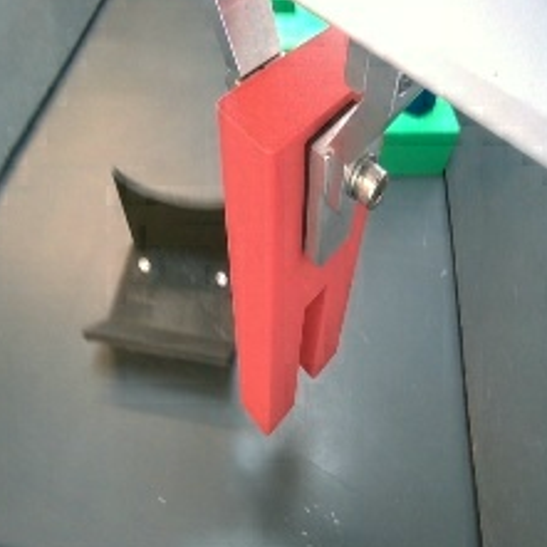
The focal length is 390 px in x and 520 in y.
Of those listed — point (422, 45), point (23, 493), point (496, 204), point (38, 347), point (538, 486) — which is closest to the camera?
point (422, 45)

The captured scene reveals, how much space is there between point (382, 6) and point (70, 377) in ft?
1.131

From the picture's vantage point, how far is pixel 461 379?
0.346 m

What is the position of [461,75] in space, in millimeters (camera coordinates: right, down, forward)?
(32, -25, 65)

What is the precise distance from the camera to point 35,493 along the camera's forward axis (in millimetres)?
293

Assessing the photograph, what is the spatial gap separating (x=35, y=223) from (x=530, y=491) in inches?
18.92

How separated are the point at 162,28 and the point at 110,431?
1.466ft

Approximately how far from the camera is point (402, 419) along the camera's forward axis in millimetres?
328

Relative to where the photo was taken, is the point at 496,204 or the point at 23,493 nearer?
the point at 23,493

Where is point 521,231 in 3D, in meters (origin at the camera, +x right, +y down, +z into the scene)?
(0.228, -0.029, 0.350)

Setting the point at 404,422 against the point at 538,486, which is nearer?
the point at 538,486

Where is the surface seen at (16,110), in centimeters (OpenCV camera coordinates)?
(-30.3, -14.5, 45.7)

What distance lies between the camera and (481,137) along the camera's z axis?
1.408 ft

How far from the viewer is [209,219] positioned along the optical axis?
0.354 meters

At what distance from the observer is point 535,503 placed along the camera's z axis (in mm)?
265

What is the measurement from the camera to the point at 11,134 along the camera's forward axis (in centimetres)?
44.6

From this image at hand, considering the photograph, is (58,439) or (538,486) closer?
(538,486)

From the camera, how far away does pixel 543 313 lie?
1.014 ft

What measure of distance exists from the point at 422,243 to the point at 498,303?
9.4 centimetres

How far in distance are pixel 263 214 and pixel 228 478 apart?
0.229 metres

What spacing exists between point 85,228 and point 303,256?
0.333m

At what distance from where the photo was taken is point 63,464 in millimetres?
303

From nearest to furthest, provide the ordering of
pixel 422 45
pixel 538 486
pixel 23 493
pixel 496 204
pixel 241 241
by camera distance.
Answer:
pixel 422 45 < pixel 241 241 < pixel 538 486 < pixel 23 493 < pixel 496 204
